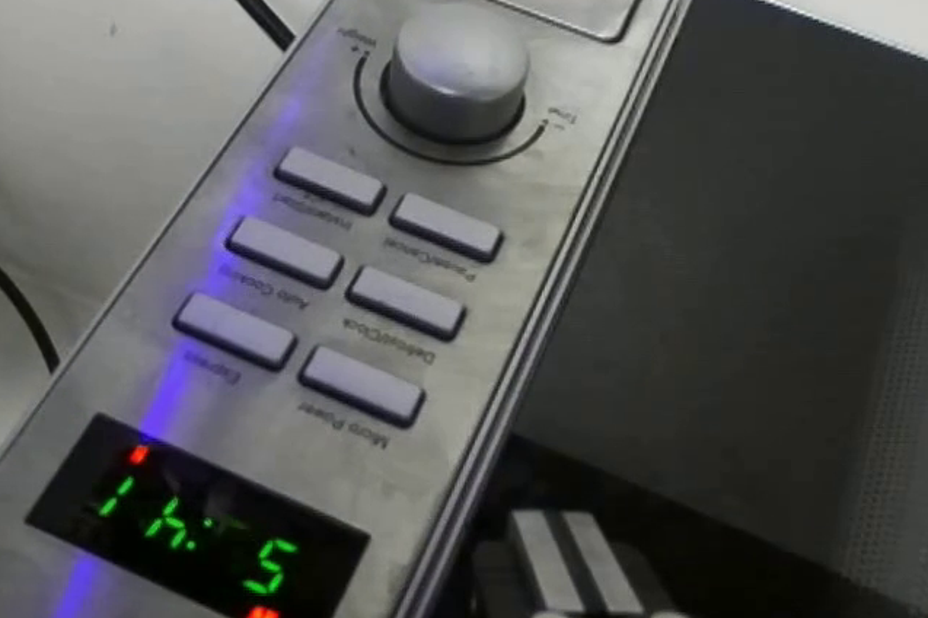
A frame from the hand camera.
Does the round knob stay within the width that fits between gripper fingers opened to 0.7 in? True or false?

false

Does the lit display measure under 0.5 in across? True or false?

false

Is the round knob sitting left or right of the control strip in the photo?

right

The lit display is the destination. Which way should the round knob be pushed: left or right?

left

